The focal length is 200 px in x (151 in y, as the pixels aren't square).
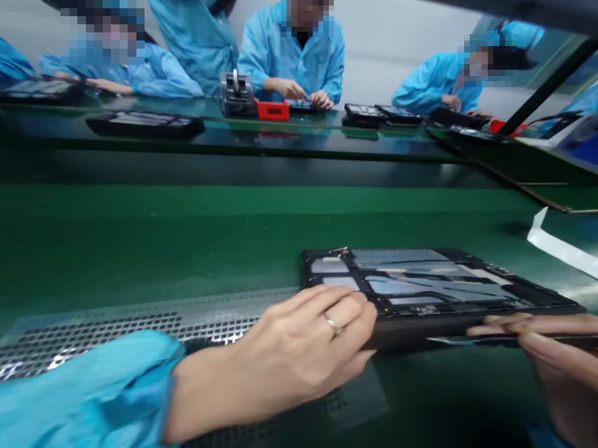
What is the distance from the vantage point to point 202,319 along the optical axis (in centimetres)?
22.8

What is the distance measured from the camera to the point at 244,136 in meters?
0.90

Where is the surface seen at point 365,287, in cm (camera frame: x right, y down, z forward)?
(6.4, 7.9, 18.0)

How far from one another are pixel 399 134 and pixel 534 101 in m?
0.54

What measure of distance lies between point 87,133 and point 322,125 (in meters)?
0.77

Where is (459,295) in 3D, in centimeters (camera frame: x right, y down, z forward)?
(14.8, 8.7, 16.4)

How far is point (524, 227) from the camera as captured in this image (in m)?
0.37

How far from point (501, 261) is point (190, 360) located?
459mm

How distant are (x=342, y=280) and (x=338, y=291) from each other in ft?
0.15

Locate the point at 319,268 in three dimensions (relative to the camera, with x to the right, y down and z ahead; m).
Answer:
(0.025, 0.067, 0.223)

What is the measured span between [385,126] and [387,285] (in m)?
1.01

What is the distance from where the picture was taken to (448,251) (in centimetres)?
27.6

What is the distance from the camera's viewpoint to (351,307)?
0.394 feet

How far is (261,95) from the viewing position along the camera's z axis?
0.97 metres

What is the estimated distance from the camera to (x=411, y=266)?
22.7cm

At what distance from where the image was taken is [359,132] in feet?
2.83

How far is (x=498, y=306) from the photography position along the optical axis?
0.15 meters
